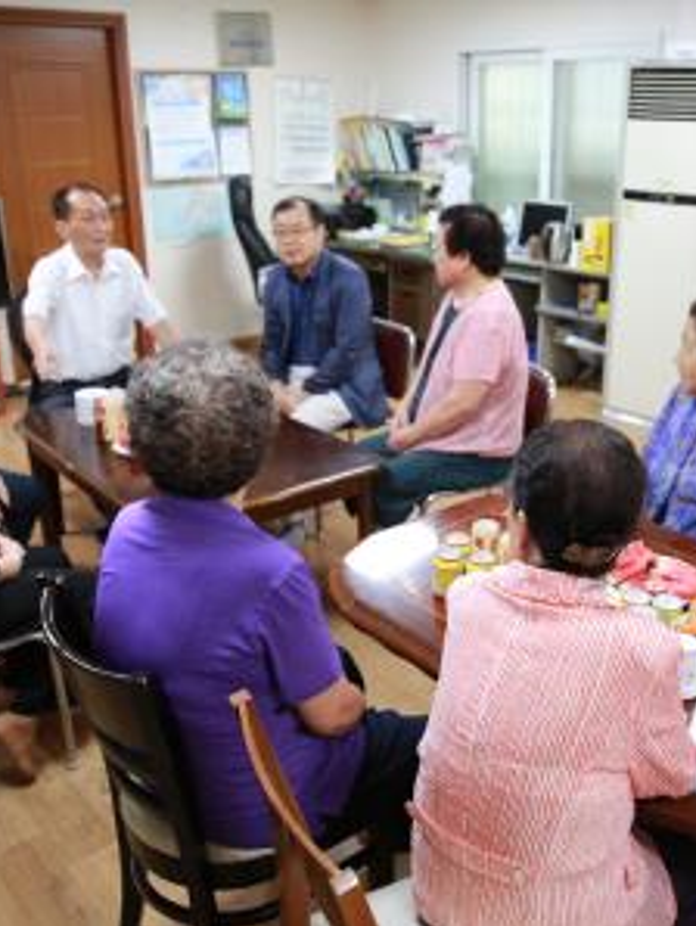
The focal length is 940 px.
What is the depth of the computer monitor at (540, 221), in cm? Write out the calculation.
Edge pixels: (519, 220), (568, 220)
True size ≈ 28.4 cm
Size in the image = 568 − 519 = 49 px
Depth = focal length × true size ÷ size in the image = 940 × 28.4 ÷ 49 = 544.8 cm
